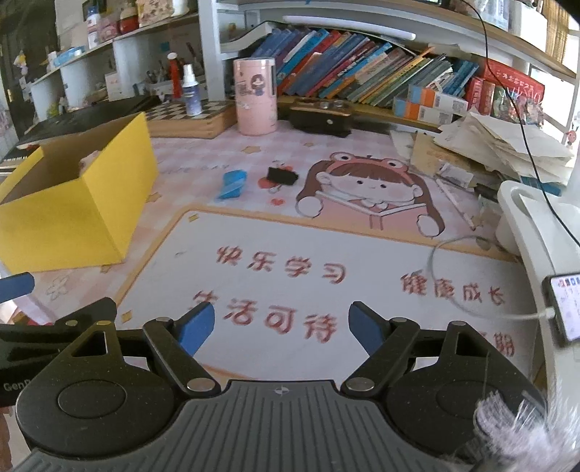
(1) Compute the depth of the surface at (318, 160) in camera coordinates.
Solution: 17.7 inches
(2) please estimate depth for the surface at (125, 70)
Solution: 27.3 inches
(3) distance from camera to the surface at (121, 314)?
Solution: 9.2 inches
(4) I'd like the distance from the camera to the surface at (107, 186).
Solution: 10.0 inches
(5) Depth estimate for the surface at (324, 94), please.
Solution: 24.4 inches
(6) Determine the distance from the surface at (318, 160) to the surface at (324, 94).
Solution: 11.6 inches
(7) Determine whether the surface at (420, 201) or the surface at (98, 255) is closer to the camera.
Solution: The surface at (98, 255)
